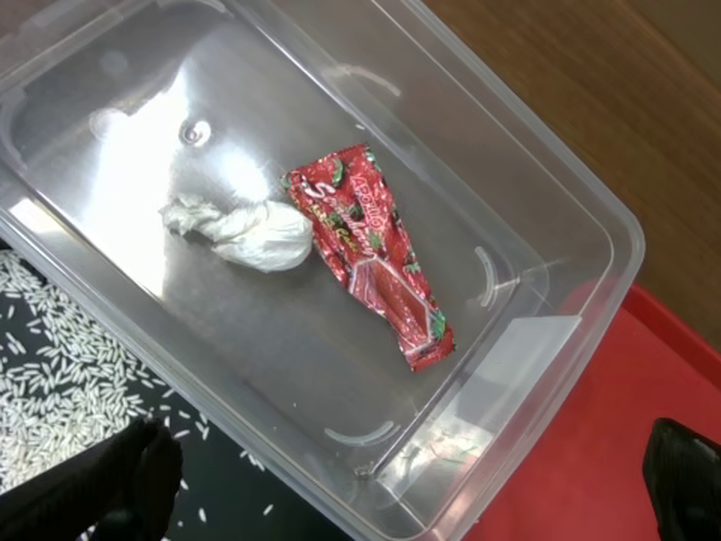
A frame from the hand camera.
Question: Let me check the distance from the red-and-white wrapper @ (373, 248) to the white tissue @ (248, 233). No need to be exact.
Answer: 7 cm

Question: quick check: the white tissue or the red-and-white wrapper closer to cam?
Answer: The white tissue

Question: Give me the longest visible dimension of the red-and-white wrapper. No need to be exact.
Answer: 13 cm

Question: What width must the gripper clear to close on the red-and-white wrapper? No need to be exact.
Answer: 5 cm

